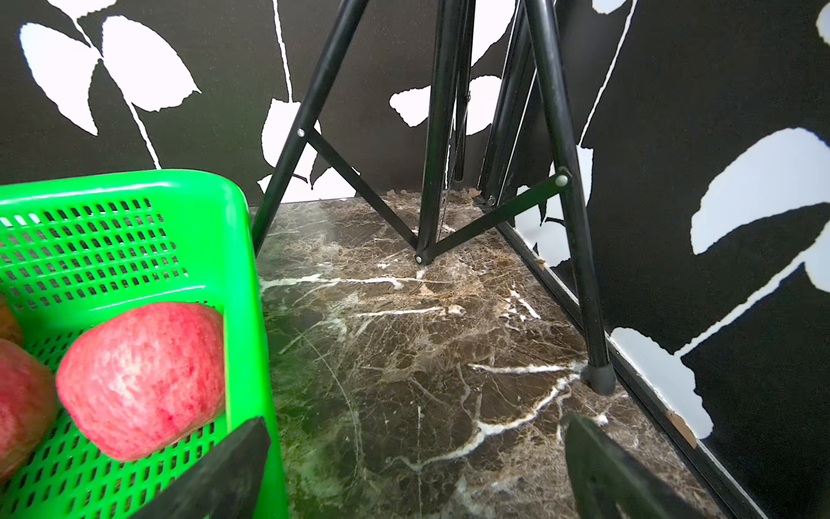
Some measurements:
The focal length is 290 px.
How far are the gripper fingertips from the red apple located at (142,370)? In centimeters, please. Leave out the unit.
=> 14.2
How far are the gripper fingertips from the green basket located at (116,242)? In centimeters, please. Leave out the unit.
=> 28.6
